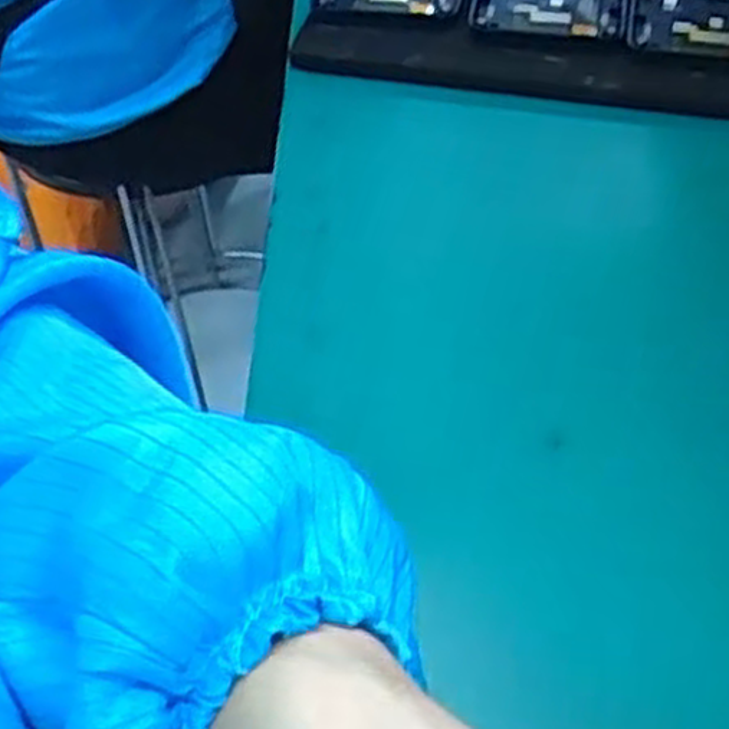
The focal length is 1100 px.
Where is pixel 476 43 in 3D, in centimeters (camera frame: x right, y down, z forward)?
(5.8, -16.6, 55.7)

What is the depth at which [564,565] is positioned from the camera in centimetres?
55.3

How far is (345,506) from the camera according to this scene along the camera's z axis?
24.2 cm

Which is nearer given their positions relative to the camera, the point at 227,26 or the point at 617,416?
the point at 617,416

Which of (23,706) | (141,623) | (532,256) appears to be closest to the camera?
(141,623)

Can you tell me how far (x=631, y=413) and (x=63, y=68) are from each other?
509 millimetres

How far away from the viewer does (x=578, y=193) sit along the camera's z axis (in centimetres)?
53.9

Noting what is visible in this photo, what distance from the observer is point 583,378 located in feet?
1.724

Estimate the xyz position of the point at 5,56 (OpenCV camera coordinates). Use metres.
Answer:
(-0.257, -0.221, 0.787)

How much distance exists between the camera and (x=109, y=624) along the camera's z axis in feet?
0.657

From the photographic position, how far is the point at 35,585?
23.6 centimetres

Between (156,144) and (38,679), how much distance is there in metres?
0.756

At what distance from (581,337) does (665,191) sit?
3.16 inches

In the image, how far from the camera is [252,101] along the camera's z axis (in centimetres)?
88.9

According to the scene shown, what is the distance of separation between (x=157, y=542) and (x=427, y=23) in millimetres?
419

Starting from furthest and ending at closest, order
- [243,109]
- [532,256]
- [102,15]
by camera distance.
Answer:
[243,109]
[102,15]
[532,256]

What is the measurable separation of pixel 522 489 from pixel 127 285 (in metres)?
0.280

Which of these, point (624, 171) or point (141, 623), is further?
point (624, 171)

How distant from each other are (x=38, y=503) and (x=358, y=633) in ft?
0.243

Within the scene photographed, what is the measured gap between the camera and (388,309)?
53.4cm

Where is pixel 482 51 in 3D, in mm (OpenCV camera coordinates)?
(61, -162, 557)

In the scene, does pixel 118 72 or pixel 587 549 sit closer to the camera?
pixel 587 549

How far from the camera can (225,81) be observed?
87.8 centimetres
